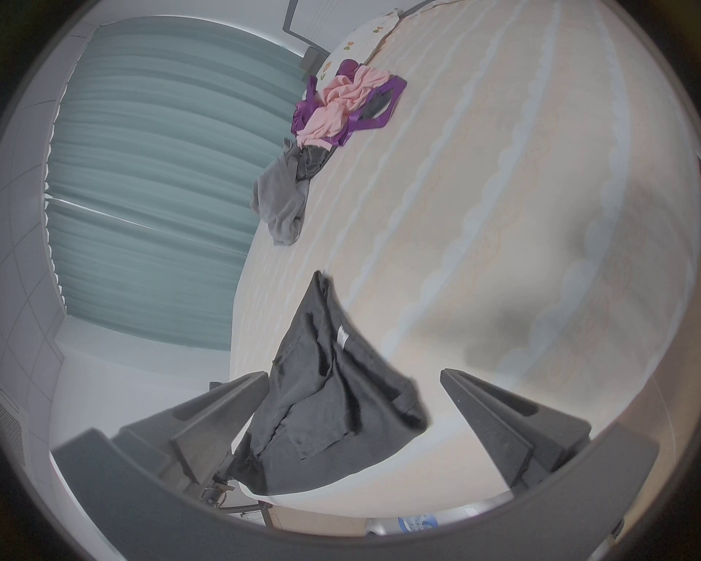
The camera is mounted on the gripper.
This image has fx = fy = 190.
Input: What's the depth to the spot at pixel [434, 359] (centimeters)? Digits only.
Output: 11.9
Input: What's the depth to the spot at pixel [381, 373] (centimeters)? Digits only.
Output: 14.6
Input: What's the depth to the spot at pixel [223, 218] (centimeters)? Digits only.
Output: 138.3
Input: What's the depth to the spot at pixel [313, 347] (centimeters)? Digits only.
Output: 22.1
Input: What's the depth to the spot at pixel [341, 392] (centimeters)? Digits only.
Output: 17.0
